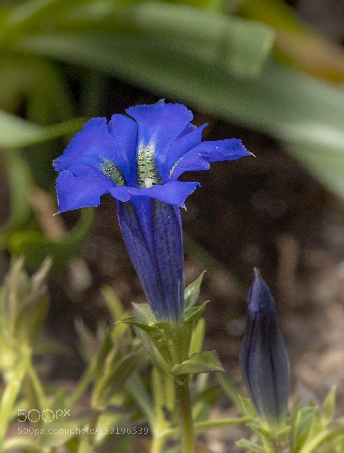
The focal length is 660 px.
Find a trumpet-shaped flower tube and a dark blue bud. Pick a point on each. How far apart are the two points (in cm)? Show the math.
Trumpet-shaped flower tube: at (144, 187), depth ≈ 16.0 cm
Dark blue bud: at (265, 357), depth ≈ 15.5 cm
Offset across the image ≈ 4.9 cm
Depth offset = 16.0 - 15.5 = 0.5 cm
Total distance = √(offset across the image² + depth offset²) = √(4.9² + 0.5²) = 4.9 cm
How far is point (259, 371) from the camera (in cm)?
15.7
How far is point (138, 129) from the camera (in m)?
0.16
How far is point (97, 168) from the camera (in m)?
0.15
